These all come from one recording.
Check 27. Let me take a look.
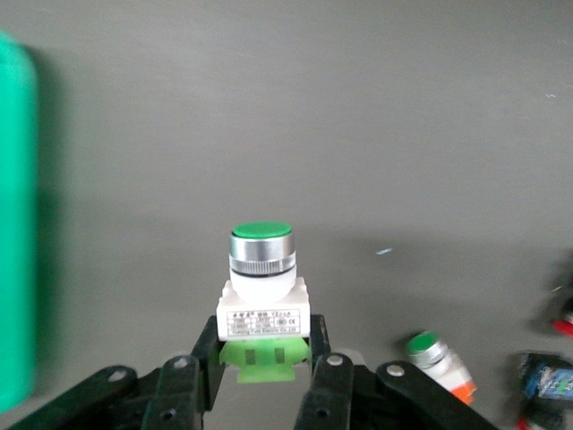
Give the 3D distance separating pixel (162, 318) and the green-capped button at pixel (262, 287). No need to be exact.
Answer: I'd say 22 cm.
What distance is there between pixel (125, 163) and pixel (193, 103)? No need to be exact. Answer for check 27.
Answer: The distance is about 8 cm.
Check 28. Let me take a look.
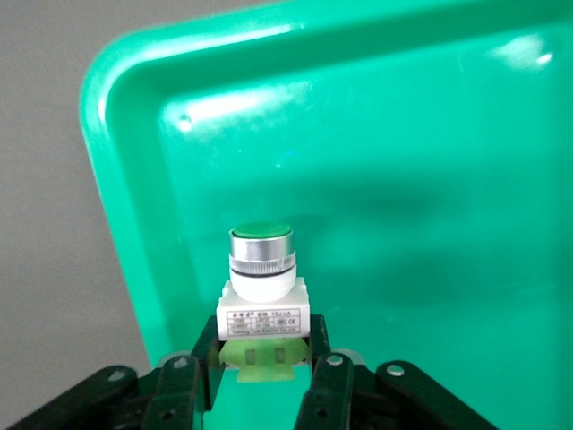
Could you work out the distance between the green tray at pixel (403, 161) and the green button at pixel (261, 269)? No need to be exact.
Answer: Roughly 10 cm.
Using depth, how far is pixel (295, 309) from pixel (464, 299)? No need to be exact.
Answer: Somewhere around 12 cm.
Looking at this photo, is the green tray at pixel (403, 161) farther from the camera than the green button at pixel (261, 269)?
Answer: yes
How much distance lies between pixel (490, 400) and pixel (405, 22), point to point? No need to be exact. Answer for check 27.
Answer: My estimate is 34 cm.
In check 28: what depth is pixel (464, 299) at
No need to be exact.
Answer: I'd estimate 20 cm.
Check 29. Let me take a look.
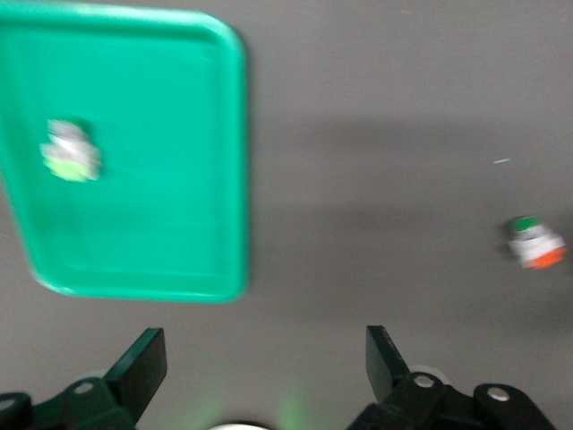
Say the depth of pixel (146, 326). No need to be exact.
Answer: About 52 cm.
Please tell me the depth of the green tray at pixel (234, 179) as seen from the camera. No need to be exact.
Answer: Maybe 38 cm.
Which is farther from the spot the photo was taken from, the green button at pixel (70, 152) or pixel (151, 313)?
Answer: Pixel (151, 313) is the farther one.
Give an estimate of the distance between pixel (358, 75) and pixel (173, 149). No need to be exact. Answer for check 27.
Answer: About 16 cm, straight-line.
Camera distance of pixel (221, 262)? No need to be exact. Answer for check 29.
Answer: The depth is 46 cm.
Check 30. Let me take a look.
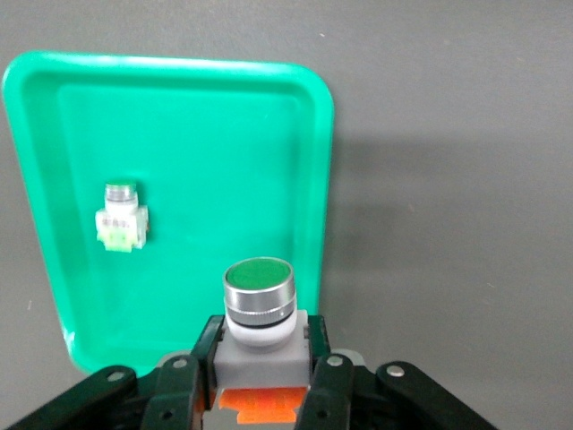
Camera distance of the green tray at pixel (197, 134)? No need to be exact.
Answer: The green tray at pixel (197, 134) sits about 31 cm away.
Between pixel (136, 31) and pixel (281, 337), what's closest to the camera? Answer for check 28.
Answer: Closer: pixel (281, 337)
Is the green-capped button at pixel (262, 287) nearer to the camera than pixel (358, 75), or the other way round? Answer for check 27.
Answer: Closer: the green-capped button at pixel (262, 287)
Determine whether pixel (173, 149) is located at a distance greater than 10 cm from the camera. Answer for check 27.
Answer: yes
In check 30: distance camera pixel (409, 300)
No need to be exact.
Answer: 38 cm, roughly.
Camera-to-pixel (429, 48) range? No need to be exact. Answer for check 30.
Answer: Somewhere near 28 cm.
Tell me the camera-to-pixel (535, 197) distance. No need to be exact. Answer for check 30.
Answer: Looks like 33 cm.
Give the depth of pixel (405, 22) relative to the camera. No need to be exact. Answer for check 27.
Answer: It's 27 cm away.
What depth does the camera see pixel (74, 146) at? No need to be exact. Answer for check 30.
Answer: Somewhere near 32 cm.
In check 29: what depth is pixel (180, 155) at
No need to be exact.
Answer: Around 40 cm.
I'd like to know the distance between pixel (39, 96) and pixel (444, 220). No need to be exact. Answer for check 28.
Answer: Around 23 cm, point to point.
